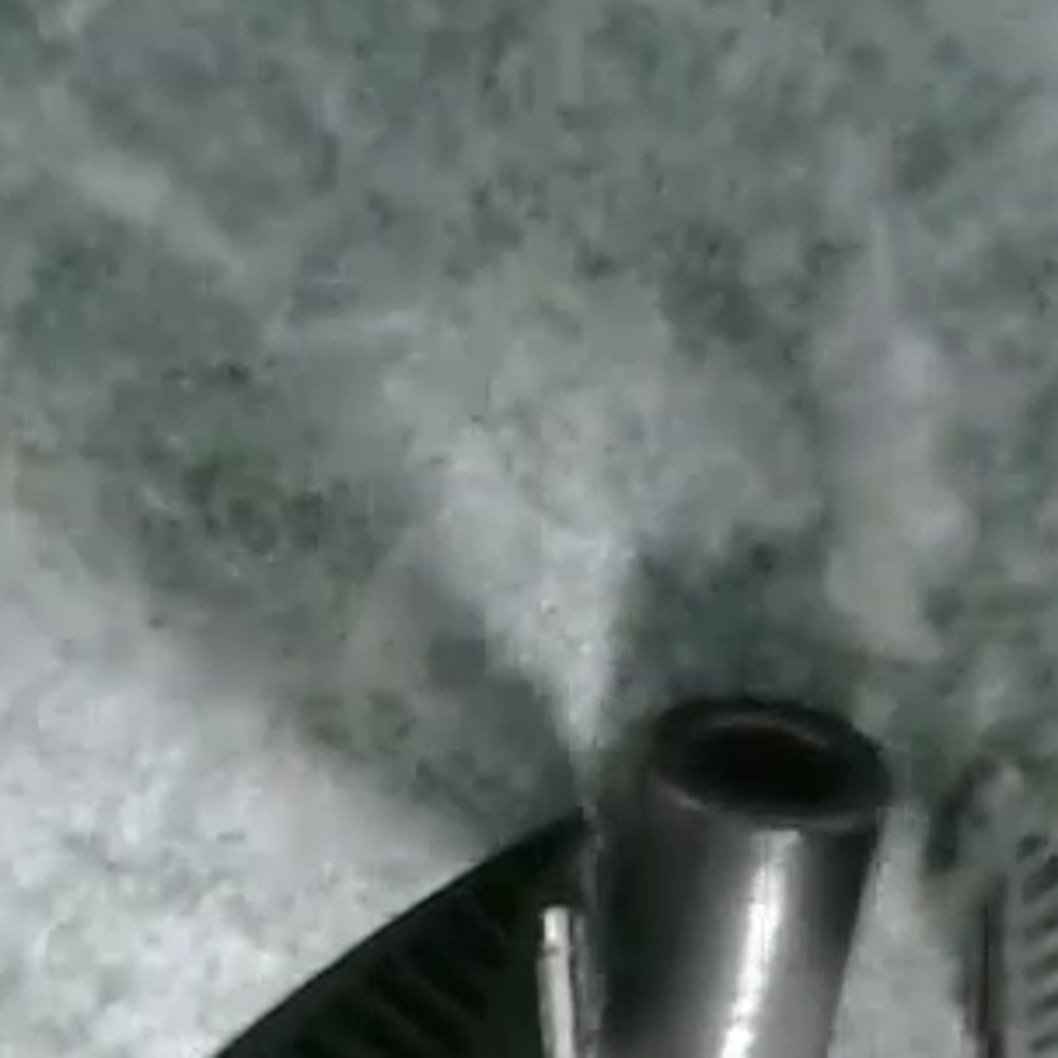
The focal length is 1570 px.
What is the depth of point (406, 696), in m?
0.12
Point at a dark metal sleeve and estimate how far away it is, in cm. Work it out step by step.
Position in the image: (721, 954)
Edges: (583, 919), (844, 982)
Size in pixels = √((844 − 583)² + (982 − 919)²) = 268 px
True size ≈ 2.0 cm
Distance from the camera = focal length × true size / size in pixels = 1570 × 2.0 / 268 = 11.7 cm
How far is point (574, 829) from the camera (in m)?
0.12
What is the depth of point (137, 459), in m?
0.11
